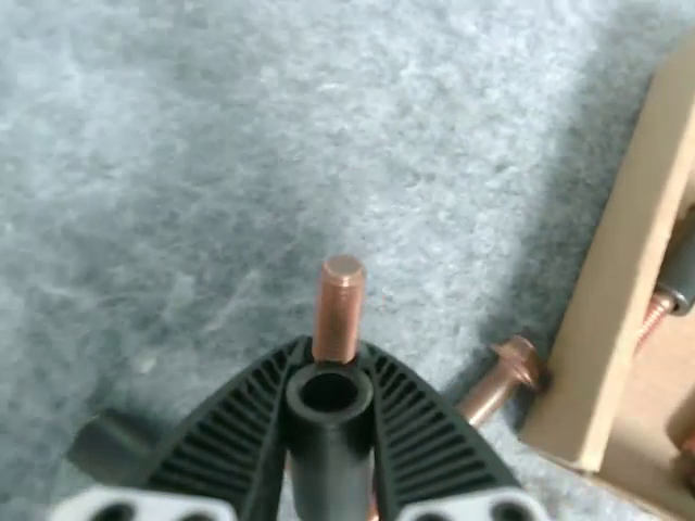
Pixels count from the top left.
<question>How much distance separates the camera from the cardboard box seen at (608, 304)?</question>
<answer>~13.9 centimetres</answer>
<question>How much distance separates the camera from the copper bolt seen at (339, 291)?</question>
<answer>~9.6 centimetres</answer>
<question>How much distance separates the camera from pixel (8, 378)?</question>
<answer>~15.4 centimetres</answer>
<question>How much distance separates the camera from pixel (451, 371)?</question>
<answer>~16.2 centimetres</answer>
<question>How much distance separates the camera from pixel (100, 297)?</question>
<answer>~16.0 centimetres</answer>
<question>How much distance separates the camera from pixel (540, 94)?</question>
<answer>~18.5 centimetres</answer>
